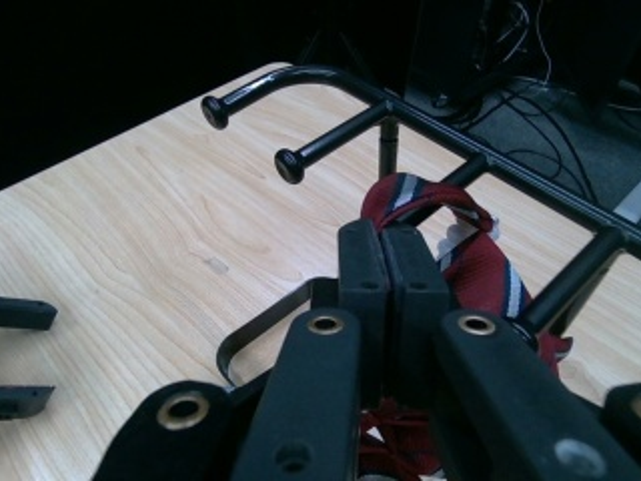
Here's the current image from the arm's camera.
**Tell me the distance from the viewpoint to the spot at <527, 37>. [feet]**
5.2 feet

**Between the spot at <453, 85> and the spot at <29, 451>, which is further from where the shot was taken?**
the spot at <453, 85>

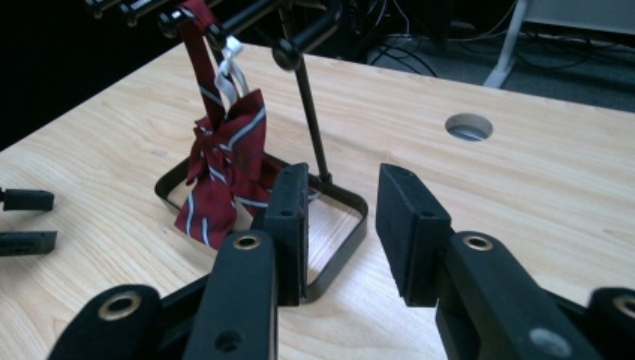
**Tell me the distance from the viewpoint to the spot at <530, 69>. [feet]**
4.9 feet

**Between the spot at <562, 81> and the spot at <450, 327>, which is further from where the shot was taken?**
the spot at <562, 81>

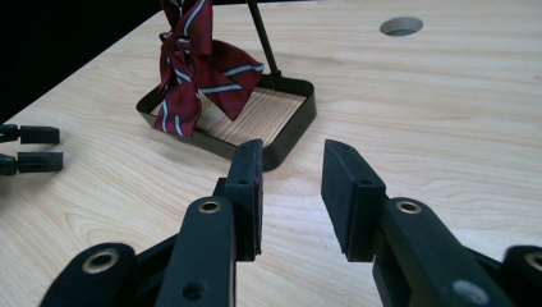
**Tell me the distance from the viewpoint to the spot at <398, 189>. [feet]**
0.7 feet

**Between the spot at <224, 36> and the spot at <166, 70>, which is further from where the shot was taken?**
the spot at <224, 36>

